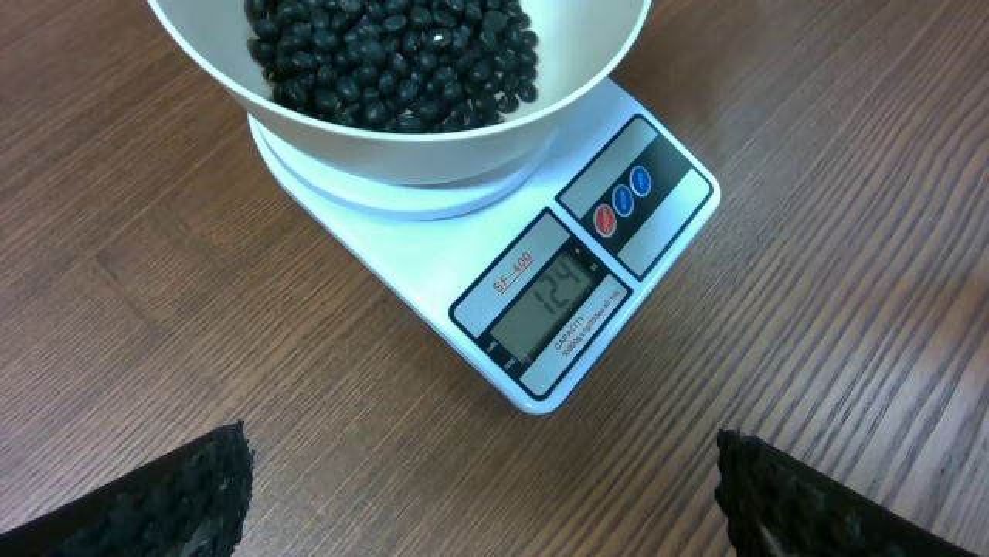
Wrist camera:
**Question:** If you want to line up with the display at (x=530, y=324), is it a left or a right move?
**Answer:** The answer is right.

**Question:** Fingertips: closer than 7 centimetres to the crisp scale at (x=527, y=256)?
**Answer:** No

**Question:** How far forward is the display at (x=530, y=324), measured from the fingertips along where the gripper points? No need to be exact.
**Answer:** About 12 centimetres along the axis.

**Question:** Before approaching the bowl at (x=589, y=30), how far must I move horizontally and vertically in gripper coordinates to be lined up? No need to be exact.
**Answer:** The sideways and vertical offset from the gripper's axis to the bowl at (x=589, y=30) is 4 centimetres to the right and 7 centimetres up.

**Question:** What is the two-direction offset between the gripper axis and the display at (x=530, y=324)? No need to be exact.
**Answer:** It's 2 centimetres to the right and 4 centimetres down.

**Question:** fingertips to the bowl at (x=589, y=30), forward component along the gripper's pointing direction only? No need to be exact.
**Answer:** 16 centimetres in the pointing direction.

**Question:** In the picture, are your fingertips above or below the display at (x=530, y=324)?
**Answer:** In the picture, the fingertips are below the display at (x=530, y=324).

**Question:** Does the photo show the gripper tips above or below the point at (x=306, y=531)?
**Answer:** The gripper tips appear above the point at (x=306, y=531) in the photo.

